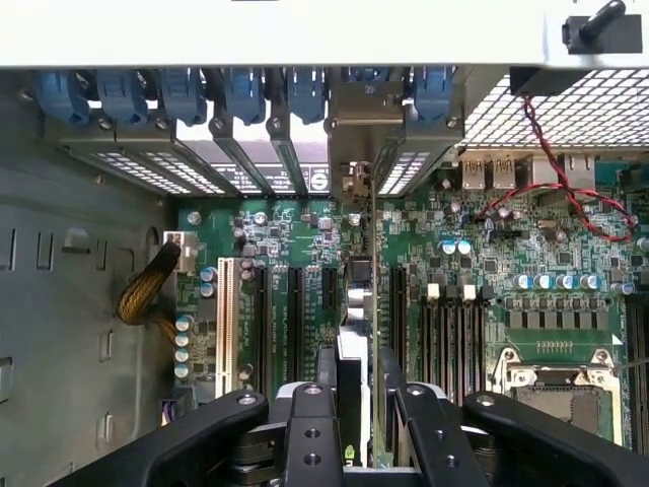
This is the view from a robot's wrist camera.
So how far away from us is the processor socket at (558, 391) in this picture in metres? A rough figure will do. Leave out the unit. 0.24
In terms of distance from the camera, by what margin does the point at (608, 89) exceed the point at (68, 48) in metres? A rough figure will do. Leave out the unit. 0.04
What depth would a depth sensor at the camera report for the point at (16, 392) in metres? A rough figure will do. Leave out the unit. 0.13
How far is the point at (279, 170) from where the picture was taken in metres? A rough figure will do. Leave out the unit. 0.19
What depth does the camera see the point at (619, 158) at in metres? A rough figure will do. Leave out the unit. 0.23
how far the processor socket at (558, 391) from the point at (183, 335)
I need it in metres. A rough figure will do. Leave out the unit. 0.23
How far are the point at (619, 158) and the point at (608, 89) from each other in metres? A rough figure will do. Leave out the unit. 0.11
